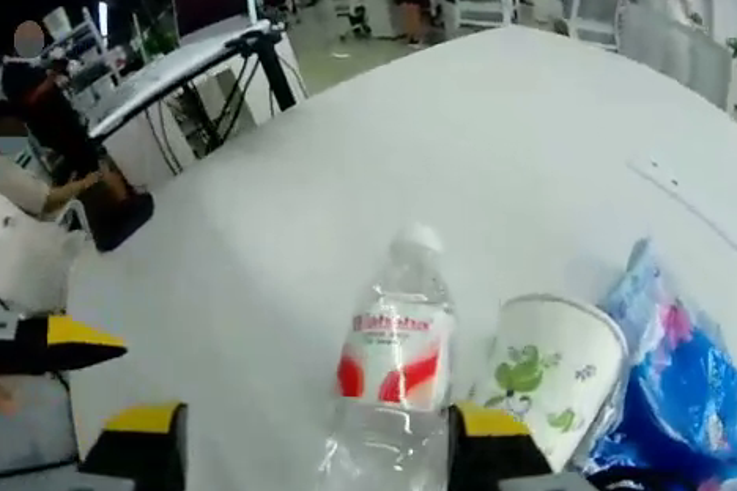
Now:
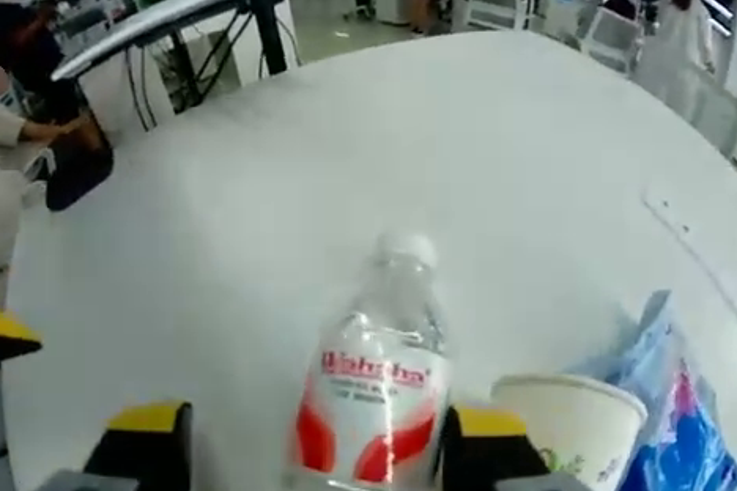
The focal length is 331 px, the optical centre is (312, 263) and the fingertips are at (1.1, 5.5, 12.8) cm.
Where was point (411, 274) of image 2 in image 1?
[416, 257]
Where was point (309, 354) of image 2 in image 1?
[342, 333]
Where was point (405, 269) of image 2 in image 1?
[414, 255]
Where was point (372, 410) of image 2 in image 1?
[391, 349]
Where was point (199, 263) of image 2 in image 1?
[245, 275]
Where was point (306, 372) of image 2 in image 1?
[341, 345]
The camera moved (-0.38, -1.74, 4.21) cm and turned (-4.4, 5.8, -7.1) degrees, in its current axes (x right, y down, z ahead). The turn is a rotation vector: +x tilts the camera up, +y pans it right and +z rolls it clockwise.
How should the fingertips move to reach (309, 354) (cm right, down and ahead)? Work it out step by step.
In image 1: (342, 333)
Lens distortion: small
Without the rotation = (342, 333) rotated by (4.4, -5.8, 7.1) degrees = (301, 308)
Shift in y = 308 - 354 = -46 px
Pixels from centre = 308 - 263 = 45 px
Depth = (focal length * move down - pixels from centre * move ahead) / shift = (331 * (-1.74) - 45 * 4.21) / (-46) = (-575.94 - 189.45) / (-46) = -765.39 / (-46) = 16.6 cm
Right of the camera = (x - centre x) * depth / focal length = (309 - 312) * 16.6 / 331 = -0.2 cm
Down from the camera = (y - centre y) * depth / focal length = (354 - 263) * 16.6 / 331 = 4.6 cm
From the fingertips = (right, down, depth) - fingertips = (-0.2, 4.6, 16.6) - (1.1, 5.5, 12.8) = (-1.3, -0.9, 3.8) cm
Would the fingertips close on that exact spot? no
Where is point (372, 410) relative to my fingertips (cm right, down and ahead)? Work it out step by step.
In image 1: (391, 349)
Lens distortion: too large to triangulate
Estimated depth ~ 9.4 cm
Right of the camera ~ 1.9 cm
Down from the camera ~ 4.6 cm
From the fingertips = (right, down, depth) - fingertips = (1.9, 4.6, 9.4) - (1.1, 5.5, 12.8) = (0.8, -0.9, -3.4) cm
Would the fingertips close on that exact spot? maybe
